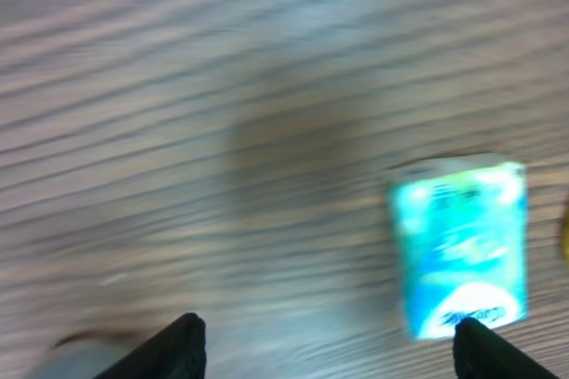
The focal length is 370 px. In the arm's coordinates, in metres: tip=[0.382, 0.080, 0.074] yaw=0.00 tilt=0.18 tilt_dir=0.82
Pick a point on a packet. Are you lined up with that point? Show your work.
Packet: at (457, 195)
Spot straight below the gripper: (319, 229)
Error right in the image ≈ 0.050 m
Error up in the image ≈ 0.023 m
Image right, in the arm's axes = (cos(yaw), sin(yaw)) = (cos(0.00), sin(0.00)) = (1.000, 0.000)
Image up, in the arm's axes = (-sin(yaw), cos(yaw)) = (0.000, 1.000)
Move = error right * image right + error up * image up = 0.050 * (1.000, 0.000) + 0.023 * (0.000, 1.000) = (0.050, 0.023) m
New position = tip + move = (0.382, 0.080) + (0.050, 0.023) = (0.432, 0.103) m
Distance to move = sqrt(0.050^2 + 0.023^2) = 0.055 m
Lined up (within 0.02 m)? 0.055 >= 0.02, so no
